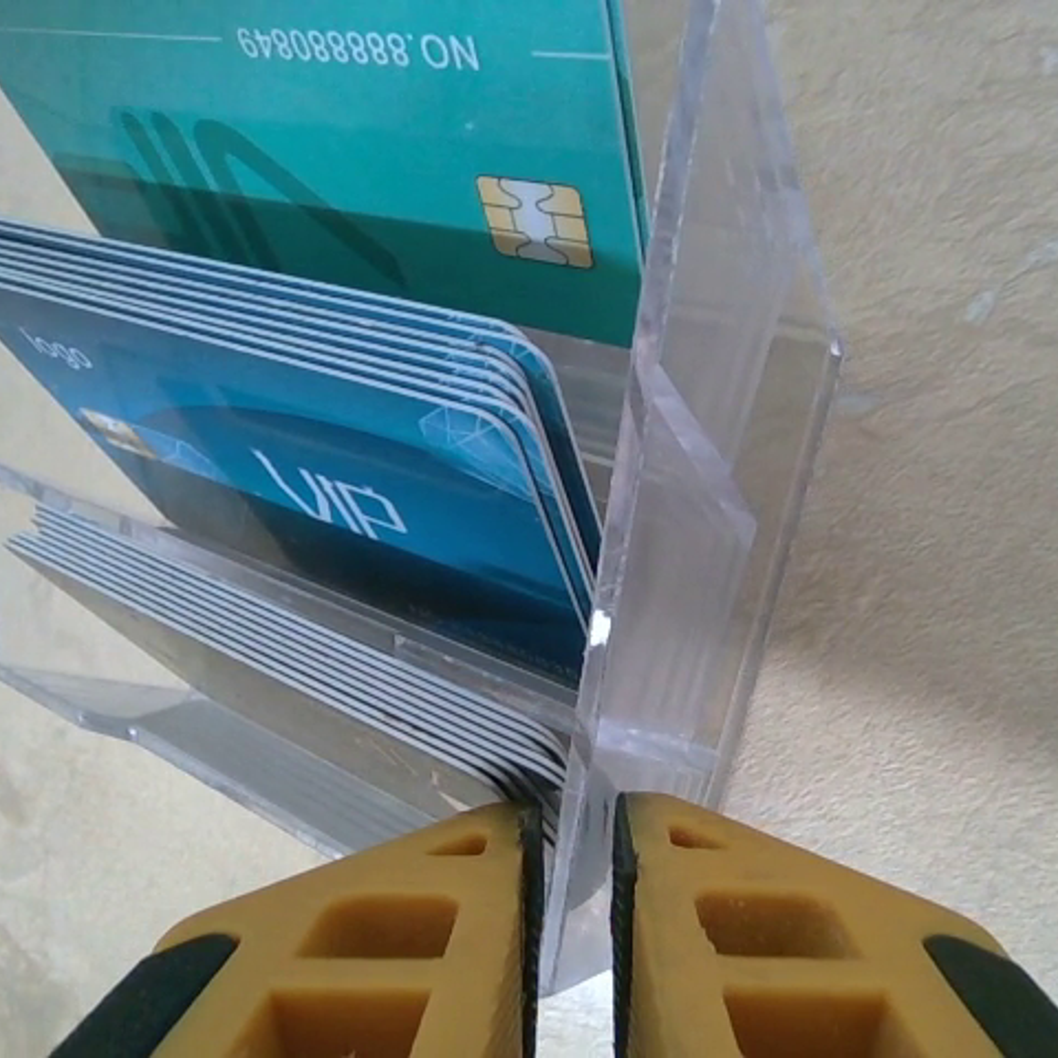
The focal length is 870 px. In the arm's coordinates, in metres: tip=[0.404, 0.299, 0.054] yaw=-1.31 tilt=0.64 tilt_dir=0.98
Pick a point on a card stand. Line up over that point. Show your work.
Card stand: pixel (675, 688)
Going straight down, the gripper lands at: (674, 768)
Offset right in the image: about 0.006 m
Offset up in the image: about 0.014 m
Image right, in the arm's axes = (cos(yaw), sin(yaw)) = (cos(-1.31), sin(-1.31)) = (0.258, -0.966)
Image up, in the arm's axes = (-sin(yaw), cos(yaw)) = (0.966, 0.258)
Move = offset right * image right + offset up * image up = 0.006 * (0.258, -0.966) + 0.014 * (0.966, 0.258) = (0.015, -0.002) m
Target = tip + move = (0.404, 0.299) + (0.015, -0.002) = (0.419, 0.297) m
Distance to move = sqrt(0.015^2 + (-0.002)^2) = 0.015 m
Lined up already (within 0.02 m)? 0.015 < 0.02, so yes
